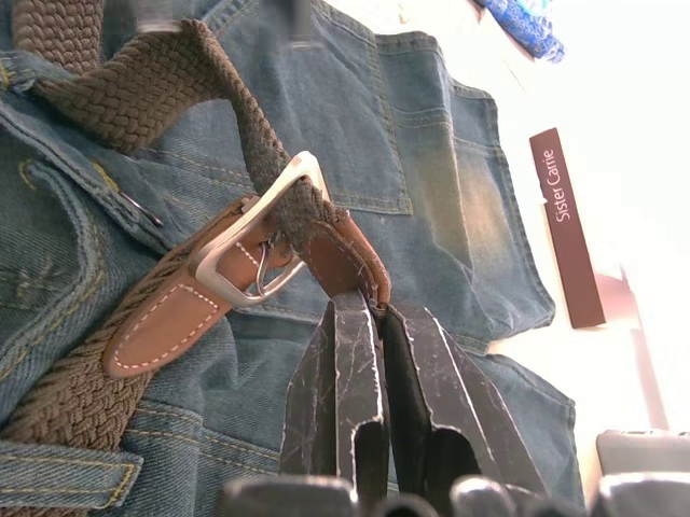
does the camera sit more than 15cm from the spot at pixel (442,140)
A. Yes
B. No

A. Yes

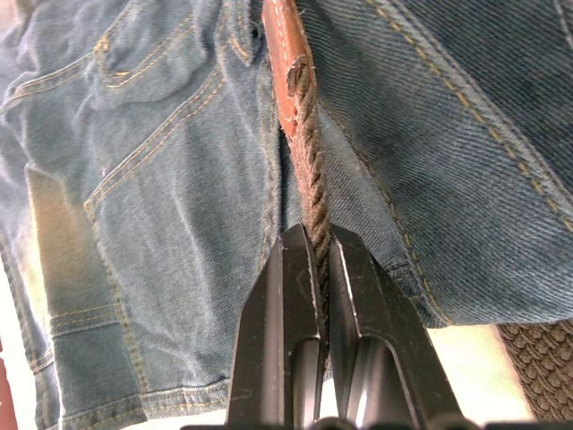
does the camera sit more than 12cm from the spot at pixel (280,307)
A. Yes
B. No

B. No

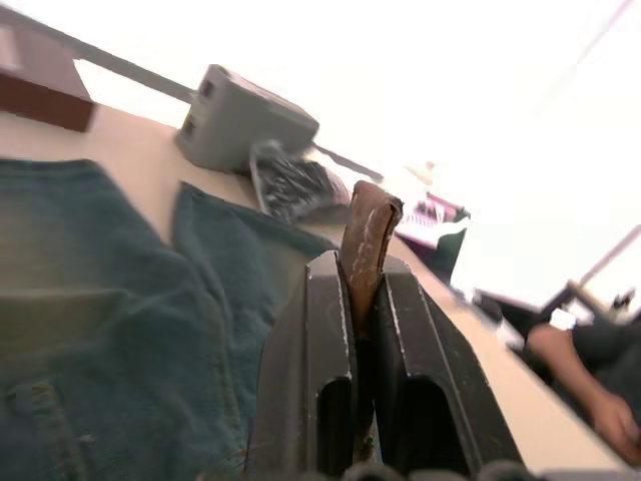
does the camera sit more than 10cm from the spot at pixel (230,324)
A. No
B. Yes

B. Yes

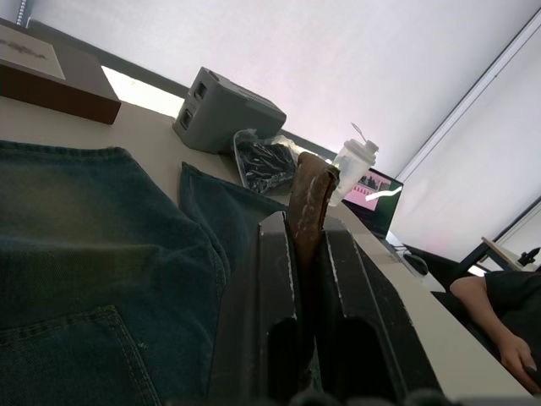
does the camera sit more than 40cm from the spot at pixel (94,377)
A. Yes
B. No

B. No

